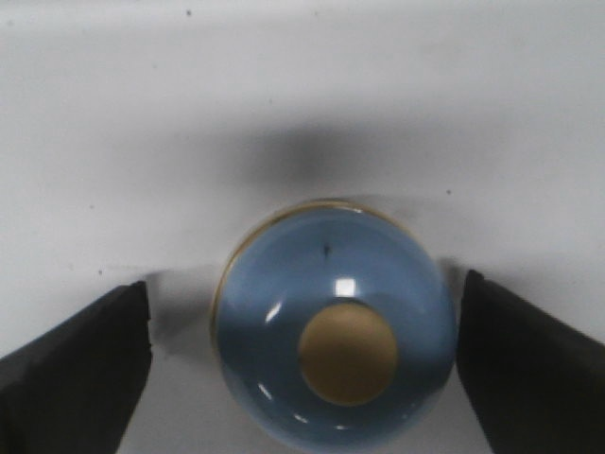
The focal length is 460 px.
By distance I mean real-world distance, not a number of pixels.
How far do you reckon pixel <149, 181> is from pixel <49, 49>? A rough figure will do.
0.05 metres

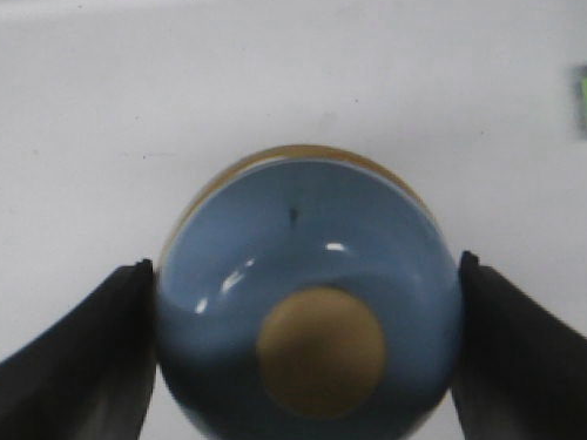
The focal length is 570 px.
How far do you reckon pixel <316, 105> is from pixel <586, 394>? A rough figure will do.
0.22 metres

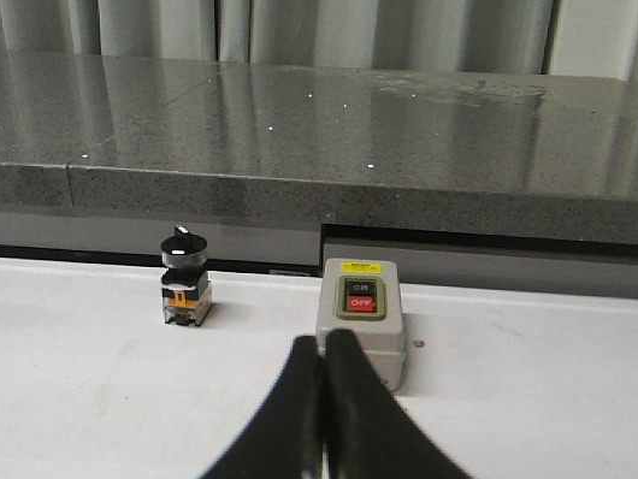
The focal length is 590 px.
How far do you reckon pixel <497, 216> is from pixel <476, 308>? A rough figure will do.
0.08 metres

